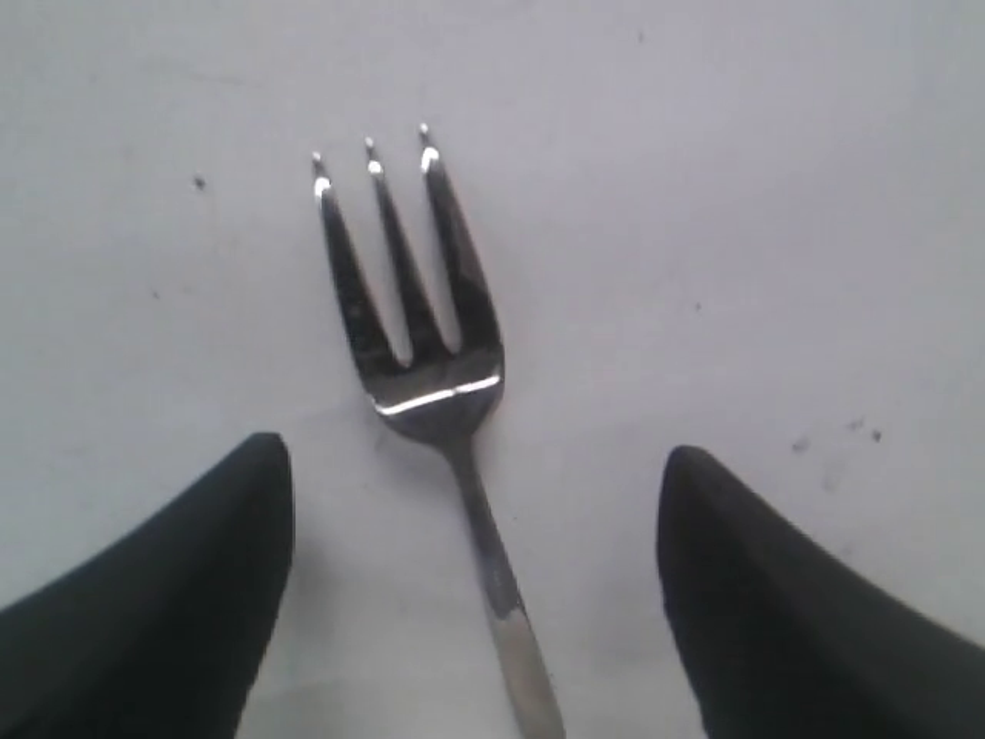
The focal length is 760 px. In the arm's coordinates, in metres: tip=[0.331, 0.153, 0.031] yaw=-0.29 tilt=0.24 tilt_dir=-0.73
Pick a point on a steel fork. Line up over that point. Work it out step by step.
Steel fork: pixel (417, 341)
Going straight down, the gripper lands at: (458, 451)
Offset right in the image ≈ -0.007 m
Offset up in the image ≈ 0.022 m
Image right, in the arm's axes = (cos(yaw), sin(yaw)) = (cos(-0.29), sin(-0.29)) = (0.958, -0.286)
Image up, in the arm's axes = (-sin(yaw), cos(yaw)) = (0.286, 0.958)
Move = offset right · image right + offset up · image up = -0.007 · (0.958, -0.286) + 0.022 · (0.286, 0.958) = (0.000, 0.023) m
New position = tip + move = (0.331, 0.153) + (0.000, 0.023) = (0.331, 0.176) m
Distance to move = √(0.000² + 0.023²) = 0.023 m
Lined up to begin with (within 0.02 m)? 0.023 ≥ 0.02, so no
